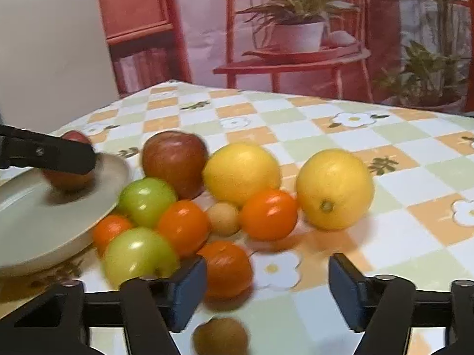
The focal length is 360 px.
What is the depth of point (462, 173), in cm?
30.8
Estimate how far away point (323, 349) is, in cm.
17.2
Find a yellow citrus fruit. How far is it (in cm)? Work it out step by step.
Position in the image: (334, 184)
Edges: (317, 152), (351, 225)
Size in pixels = √((351 − 317)² + (225 − 152)²) = 81 px
Real size ≈ 5.6 cm
Distance = focal length × real size / size in pixels = 360 × 5.6 / 81 = 24.9 cm
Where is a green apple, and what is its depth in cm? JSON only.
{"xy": [140, 251], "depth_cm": 19.8}
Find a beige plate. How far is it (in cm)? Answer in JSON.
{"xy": [25, 227], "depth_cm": 29.5}
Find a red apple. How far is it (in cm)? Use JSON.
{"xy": [73, 184], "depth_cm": 33.3}
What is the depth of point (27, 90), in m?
1.12
